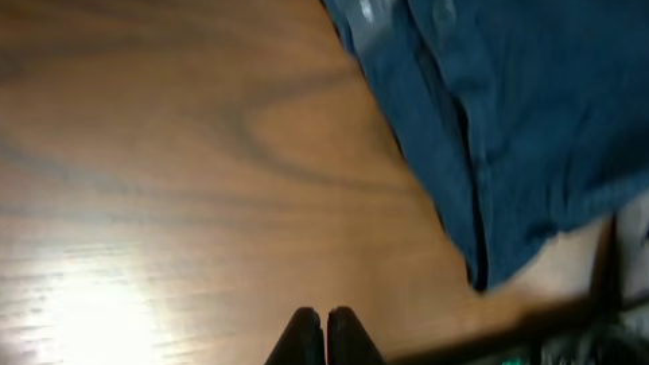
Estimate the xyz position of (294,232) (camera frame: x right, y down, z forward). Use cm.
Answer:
(-1.7, 2.8, 24.9)

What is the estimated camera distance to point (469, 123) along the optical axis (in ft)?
0.980

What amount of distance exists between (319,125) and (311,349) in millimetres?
180

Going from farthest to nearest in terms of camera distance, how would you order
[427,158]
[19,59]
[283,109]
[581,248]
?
[581,248]
[427,158]
[283,109]
[19,59]

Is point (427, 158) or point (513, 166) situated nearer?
point (427, 158)

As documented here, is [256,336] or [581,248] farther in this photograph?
[581,248]

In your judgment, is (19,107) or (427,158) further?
(427,158)

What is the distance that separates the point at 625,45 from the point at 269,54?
0.324 meters

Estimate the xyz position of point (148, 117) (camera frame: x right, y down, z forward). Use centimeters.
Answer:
(-8.1, -3.0, 20.0)

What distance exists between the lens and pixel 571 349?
0.375m

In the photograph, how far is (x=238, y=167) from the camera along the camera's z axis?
0.742ft

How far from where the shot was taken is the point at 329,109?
247mm

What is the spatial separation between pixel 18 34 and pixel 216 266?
0.135m

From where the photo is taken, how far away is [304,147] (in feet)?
0.799

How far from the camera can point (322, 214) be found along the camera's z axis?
0.842 feet

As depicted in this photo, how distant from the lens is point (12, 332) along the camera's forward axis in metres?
0.188

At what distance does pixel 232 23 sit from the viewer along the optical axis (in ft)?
0.695

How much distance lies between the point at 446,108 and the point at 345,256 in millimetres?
117

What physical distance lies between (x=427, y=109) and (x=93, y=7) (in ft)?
0.632

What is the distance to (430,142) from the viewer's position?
28.6cm

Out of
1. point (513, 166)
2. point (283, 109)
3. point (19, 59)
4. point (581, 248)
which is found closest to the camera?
point (19, 59)

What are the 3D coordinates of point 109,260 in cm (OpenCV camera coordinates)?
(-10.0, 3.6, 20.3)

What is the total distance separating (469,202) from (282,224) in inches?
5.74
